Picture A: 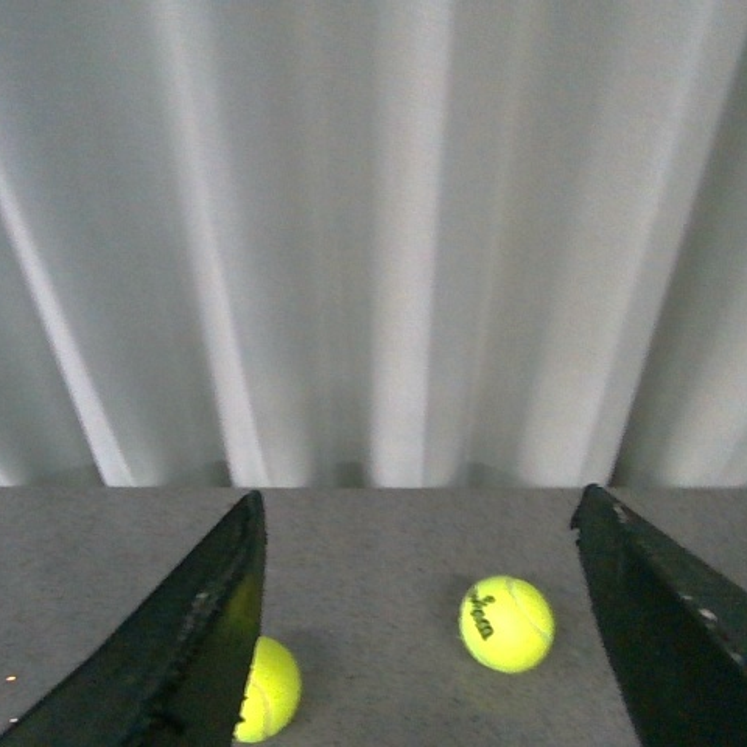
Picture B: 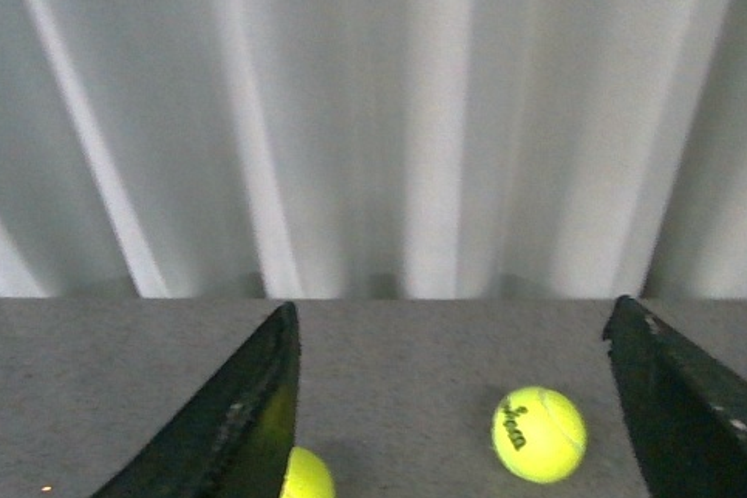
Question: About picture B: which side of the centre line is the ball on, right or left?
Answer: right

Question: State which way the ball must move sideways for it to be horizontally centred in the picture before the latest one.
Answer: left

